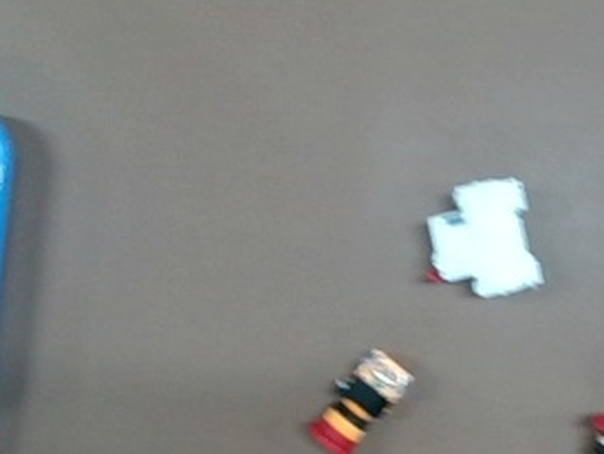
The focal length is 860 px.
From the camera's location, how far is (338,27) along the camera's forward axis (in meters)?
0.64

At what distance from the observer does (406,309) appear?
61.8cm

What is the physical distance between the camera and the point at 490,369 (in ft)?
1.99

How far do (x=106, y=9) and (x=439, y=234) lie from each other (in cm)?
29.3

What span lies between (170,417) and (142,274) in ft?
0.35

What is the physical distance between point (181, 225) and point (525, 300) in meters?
0.26

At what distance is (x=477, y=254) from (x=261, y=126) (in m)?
0.18

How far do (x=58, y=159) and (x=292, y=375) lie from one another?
231 mm

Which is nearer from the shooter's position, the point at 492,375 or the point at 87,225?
the point at 492,375

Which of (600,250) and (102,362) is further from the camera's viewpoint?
(102,362)

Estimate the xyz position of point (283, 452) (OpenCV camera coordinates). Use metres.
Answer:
(-0.013, 0.166, 0.627)

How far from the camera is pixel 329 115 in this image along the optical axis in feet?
2.08

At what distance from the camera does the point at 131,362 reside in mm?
646

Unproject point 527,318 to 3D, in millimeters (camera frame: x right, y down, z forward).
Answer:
(164, 66, 604)

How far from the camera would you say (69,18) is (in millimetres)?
663

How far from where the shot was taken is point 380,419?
2.024 ft

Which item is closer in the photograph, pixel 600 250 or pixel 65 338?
pixel 600 250

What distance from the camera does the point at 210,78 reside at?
0.65 metres

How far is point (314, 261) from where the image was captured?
630 millimetres

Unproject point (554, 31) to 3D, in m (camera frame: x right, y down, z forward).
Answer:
(0.183, -0.142, 0.612)

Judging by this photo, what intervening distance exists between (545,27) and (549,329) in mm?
220
